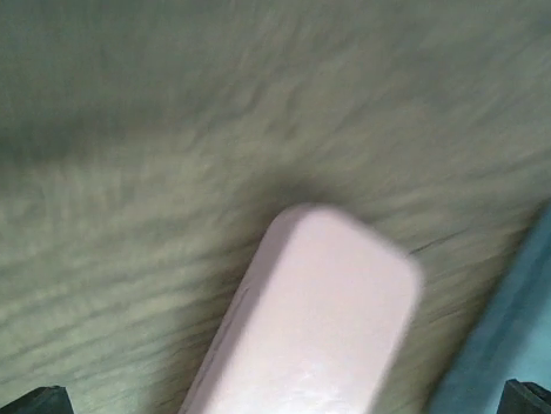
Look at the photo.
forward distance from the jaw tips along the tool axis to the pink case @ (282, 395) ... 6.7 cm
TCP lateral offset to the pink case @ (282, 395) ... left by 0.1 cm
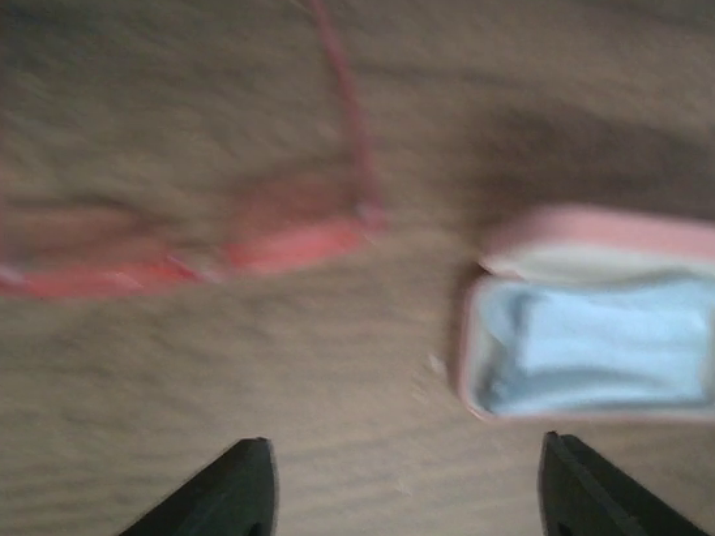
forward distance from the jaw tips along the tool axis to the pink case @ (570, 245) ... 9.9 cm
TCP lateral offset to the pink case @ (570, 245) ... right by 5.8 cm
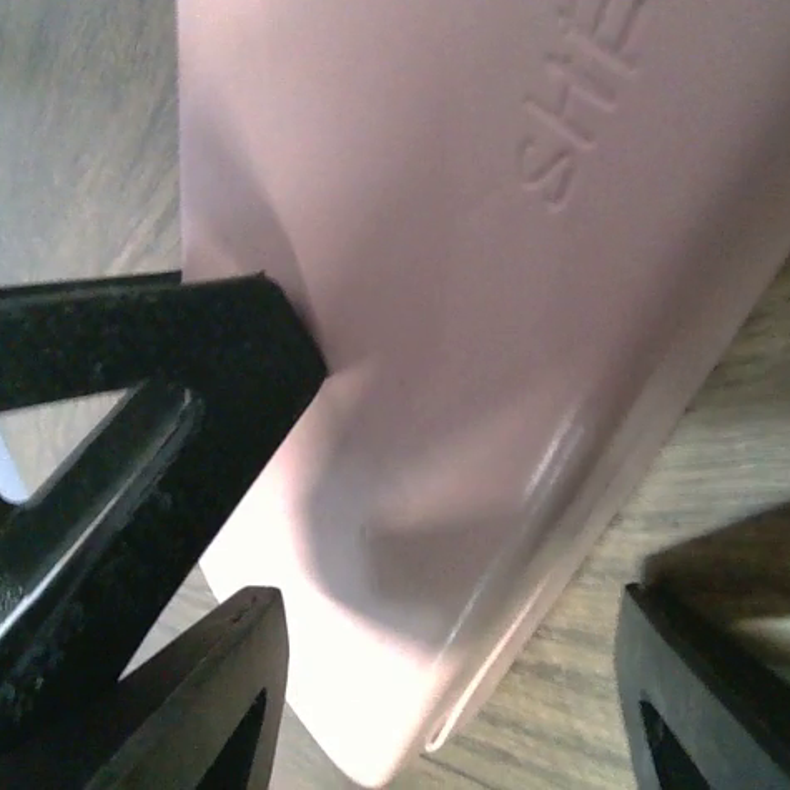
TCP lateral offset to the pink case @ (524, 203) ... right by 0.5 cm
